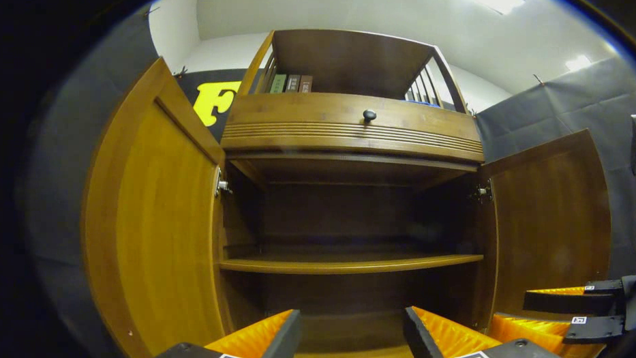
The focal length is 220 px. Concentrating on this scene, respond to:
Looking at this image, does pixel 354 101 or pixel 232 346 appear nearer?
pixel 232 346

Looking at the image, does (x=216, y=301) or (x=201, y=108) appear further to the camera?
(x=201, y=108)

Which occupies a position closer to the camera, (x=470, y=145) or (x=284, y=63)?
(x=470, y=145)

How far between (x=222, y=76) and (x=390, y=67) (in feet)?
2.92

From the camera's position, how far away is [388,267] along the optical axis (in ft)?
1.16

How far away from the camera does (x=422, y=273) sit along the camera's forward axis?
2.102 feet

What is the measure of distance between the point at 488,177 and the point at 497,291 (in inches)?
11.38

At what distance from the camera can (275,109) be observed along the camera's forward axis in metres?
0.44

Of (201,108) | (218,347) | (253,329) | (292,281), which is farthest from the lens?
(201,108)

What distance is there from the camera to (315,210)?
0.73 m

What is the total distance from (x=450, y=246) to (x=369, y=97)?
1.602 feet

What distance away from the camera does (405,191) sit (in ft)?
2.42

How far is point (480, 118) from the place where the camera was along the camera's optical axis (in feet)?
3.81

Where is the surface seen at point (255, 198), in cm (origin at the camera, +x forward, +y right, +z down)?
(65.0, -19.4, 6.4)

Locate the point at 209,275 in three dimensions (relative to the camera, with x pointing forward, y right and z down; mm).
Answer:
(294, -186, 169)

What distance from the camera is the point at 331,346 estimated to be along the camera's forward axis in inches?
16.92

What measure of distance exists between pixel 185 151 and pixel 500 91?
272.5 centimetres

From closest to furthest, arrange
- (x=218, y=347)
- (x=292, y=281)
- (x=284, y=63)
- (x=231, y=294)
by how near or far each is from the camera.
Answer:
1. (x=218, y=347)
2. (x=231, y=294)
3. (x=292, y=281)
4. (x=284, y=63)

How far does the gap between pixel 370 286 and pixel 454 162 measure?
55.2cm

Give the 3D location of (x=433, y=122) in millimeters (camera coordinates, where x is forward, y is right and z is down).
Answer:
(432, 255, -156)

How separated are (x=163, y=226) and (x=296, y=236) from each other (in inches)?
21.93

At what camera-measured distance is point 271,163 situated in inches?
18.99

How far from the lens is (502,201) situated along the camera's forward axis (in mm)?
324
